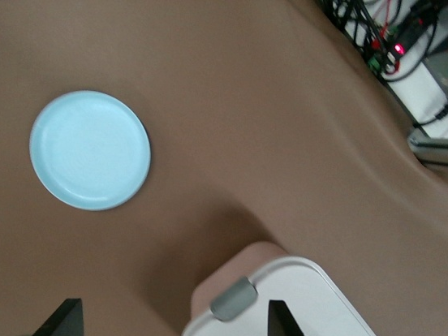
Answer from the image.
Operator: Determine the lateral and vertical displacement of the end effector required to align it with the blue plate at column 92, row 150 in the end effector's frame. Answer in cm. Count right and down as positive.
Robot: [-15.7, -10.9]
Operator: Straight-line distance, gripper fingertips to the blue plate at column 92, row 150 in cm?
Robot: 40.3
